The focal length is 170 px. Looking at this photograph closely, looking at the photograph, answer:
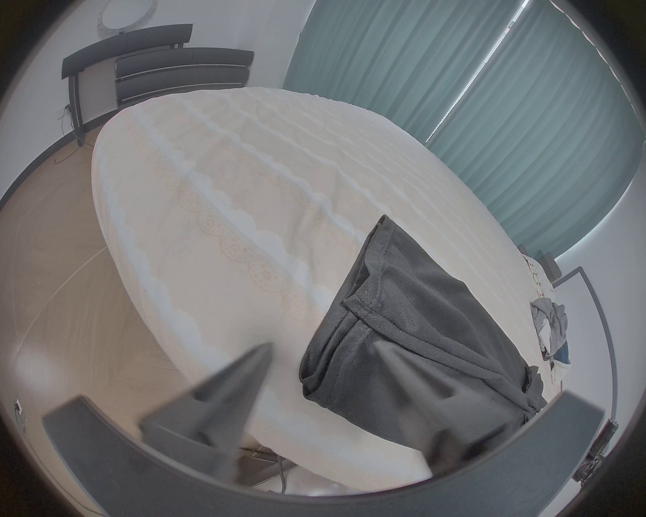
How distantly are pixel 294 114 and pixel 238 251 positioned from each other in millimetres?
350

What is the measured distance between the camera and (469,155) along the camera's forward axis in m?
1.007

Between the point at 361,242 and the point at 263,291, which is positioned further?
the point at 361,242

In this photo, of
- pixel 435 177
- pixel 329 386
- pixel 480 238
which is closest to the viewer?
pixel 329 386

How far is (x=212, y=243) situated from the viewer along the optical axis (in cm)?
10.6

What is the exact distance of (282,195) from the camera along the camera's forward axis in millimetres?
154

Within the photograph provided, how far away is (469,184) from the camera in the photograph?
113.2 centimetres

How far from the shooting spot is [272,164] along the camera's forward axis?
0.574ft

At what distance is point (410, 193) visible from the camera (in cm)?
29.0

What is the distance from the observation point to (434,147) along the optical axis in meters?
1.143

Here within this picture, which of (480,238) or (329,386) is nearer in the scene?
(329,386)

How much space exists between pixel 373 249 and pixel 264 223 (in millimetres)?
99

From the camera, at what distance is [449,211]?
0.341 m

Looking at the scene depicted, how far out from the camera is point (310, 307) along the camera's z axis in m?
0.111

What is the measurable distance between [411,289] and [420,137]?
5.339ft

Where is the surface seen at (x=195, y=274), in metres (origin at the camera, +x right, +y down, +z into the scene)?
(-0.077, 0.010, 0.093)

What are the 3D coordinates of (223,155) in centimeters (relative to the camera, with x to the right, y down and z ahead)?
(-10.4, -10.9, 15.4)

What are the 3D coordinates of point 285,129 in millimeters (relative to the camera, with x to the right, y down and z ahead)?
(-59, -212, 243)

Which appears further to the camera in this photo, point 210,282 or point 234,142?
point 234,142

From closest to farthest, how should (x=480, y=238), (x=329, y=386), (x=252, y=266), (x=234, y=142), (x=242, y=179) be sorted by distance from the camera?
(x=329, y=386)
(x=252, y=266)
(x=242, y=179)
(x=234, y=142)
(x=480, y=238)

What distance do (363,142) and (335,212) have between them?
290mm

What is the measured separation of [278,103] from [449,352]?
52.0cm

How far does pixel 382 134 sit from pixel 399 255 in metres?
0.558
